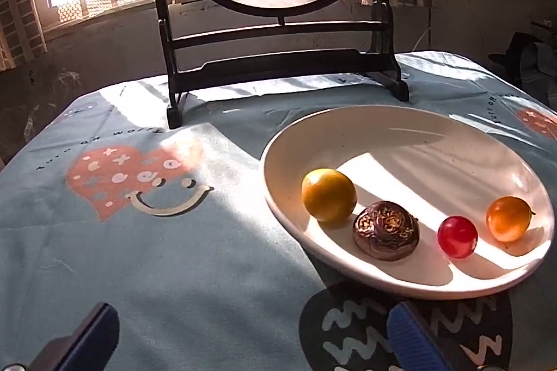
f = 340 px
Is the orange fruit @ 507,216 supposed to come closer to the camera or go farther from the camera to get to the white plate @ 429,162? Answer: farther
What displacement of the orange fruit @ 507,216, in camera-frame left/right, up/down and forward/back, would make it coincide with the yellow-green fruit @ 329,196? Answer: left 131 mm, then up 14 mm, then forward 38 mm
Quick one: in the image, is the white plate @ 429,162 right of the yellow-green fruit @ 329,196 or left of it? Answer: right
So the gripper opens to 20 mm. Is the yellow-green fruit @ 329,196 narrow enough for it? Reply YES or NO. Answer: NO
